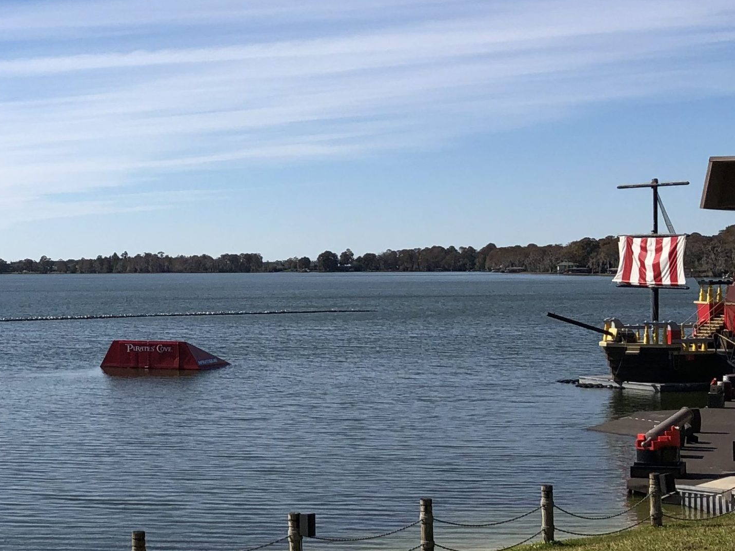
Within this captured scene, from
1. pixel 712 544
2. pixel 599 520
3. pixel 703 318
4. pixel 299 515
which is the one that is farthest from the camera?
pixel 703 318

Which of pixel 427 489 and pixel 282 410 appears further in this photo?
pixel 282 410

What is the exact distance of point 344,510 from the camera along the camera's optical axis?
93.0ft

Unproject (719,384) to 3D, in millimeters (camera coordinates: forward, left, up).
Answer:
(51539, -15306, -4780)

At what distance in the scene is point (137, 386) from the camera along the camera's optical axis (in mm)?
67358

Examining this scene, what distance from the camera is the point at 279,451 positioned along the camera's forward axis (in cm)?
3941

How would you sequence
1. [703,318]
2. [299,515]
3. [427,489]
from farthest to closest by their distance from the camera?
1. [703,318]
2. [427,489]
3. [299,515]

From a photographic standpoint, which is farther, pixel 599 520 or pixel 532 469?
pixel 532 469

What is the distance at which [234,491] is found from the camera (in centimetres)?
3167

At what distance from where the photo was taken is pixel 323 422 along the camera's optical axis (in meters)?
47.3

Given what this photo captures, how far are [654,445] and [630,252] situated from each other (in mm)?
43104

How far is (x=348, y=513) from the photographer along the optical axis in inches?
1097

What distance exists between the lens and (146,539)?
2484cm

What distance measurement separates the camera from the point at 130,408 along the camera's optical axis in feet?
183

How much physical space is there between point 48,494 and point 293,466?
278 inches

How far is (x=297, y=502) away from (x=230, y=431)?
16.3 meters

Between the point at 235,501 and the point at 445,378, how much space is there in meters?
37.9

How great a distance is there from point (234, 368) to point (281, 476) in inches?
1759

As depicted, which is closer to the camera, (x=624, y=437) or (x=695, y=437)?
(x=695, y=437)

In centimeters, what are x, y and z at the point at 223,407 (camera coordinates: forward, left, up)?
(5483, 637, -588)

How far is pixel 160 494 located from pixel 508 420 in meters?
18.6

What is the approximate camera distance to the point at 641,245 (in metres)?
69.2

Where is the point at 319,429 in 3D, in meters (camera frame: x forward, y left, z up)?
(45.00, 1.75, -5.69)
